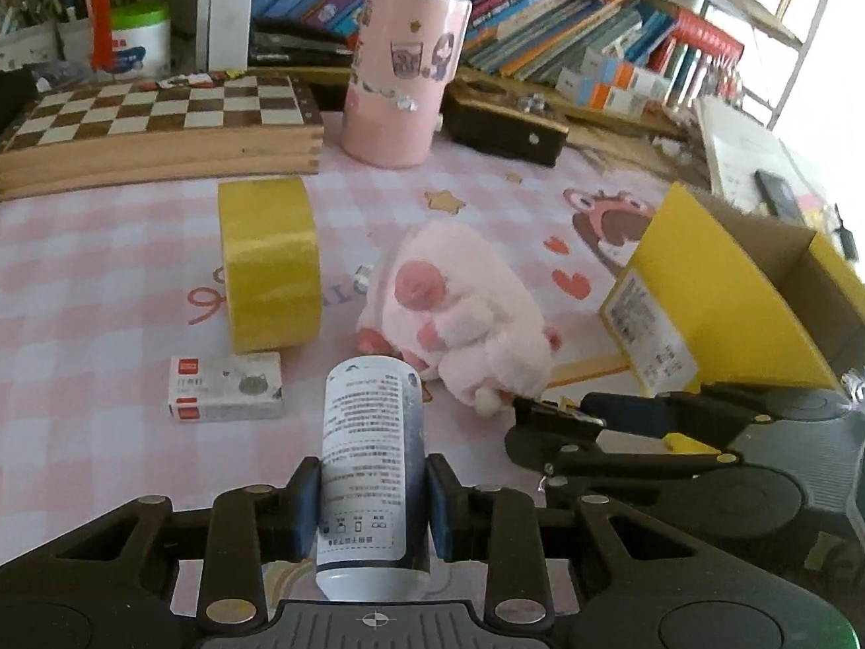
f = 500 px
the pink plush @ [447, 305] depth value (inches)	9
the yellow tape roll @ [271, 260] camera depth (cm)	21
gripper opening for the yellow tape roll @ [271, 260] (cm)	4
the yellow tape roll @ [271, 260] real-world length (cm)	8
